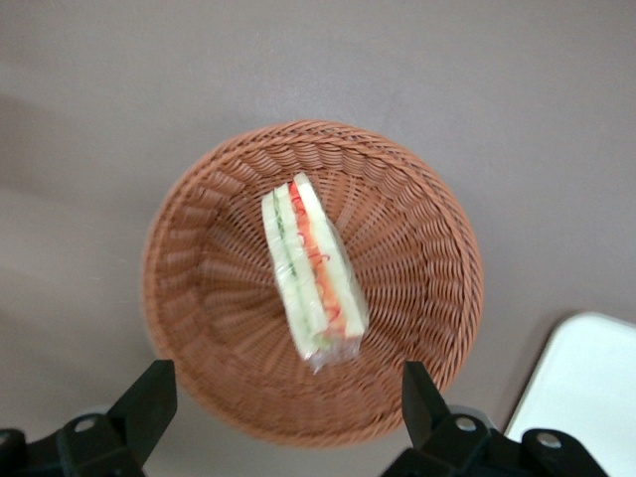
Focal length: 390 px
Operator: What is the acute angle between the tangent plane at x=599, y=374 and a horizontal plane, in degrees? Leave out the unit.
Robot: 0
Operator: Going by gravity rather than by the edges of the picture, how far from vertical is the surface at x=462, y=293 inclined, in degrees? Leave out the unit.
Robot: 25
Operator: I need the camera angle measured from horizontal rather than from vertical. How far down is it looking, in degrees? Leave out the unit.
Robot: 80
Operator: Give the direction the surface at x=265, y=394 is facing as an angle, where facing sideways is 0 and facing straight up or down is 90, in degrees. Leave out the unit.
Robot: 36
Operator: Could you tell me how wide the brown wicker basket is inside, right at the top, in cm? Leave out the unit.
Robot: 27.1
